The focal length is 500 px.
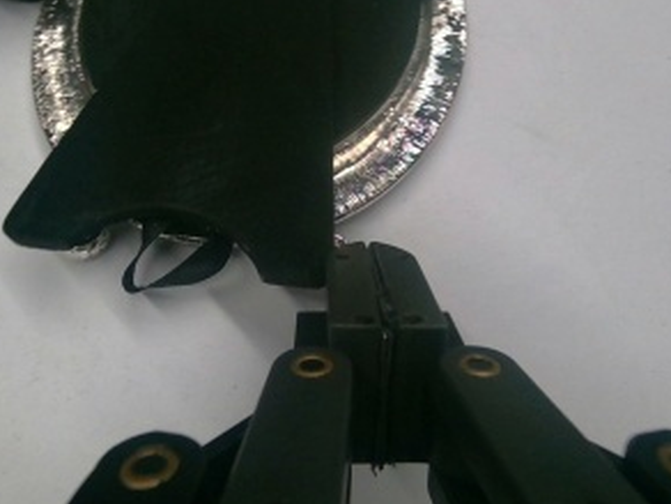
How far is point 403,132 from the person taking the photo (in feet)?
0.441

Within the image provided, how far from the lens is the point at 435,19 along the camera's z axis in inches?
5.99

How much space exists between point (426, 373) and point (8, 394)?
0.085m

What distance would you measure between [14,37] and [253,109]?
0.081 metres

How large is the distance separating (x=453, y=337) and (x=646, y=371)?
2.68 inches

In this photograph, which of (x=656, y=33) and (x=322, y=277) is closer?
(x=322, y=277)

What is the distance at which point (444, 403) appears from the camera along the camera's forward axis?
6.6 cm

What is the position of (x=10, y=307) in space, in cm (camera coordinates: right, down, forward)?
(-7.2, 1.2, 10.8)

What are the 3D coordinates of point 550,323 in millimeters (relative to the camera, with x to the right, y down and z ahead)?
(51, 17, 120)

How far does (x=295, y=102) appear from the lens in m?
0.131

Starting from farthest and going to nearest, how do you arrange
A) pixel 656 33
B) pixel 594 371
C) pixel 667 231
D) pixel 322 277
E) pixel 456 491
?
pixel 656 33 > pixel 667 231 > pixel 594 371 > pixel 322 277 > pixel 456 491

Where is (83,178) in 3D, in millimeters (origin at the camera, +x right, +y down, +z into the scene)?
(-55, -16, 108)

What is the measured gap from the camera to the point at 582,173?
0.143 metres

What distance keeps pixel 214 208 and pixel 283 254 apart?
0.026 meters

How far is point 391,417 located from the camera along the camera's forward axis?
74mm

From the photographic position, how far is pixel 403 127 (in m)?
0.135

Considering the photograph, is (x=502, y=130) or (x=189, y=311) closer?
(x=189, y=311)

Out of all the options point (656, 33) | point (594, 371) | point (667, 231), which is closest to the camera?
point (594, 371)

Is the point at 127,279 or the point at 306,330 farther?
the point at 127,279

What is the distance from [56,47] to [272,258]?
0.332ft

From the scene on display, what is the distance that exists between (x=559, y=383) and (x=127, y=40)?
143 mm

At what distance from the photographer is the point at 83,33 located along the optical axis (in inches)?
5.54

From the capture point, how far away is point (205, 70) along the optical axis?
0.438 feet
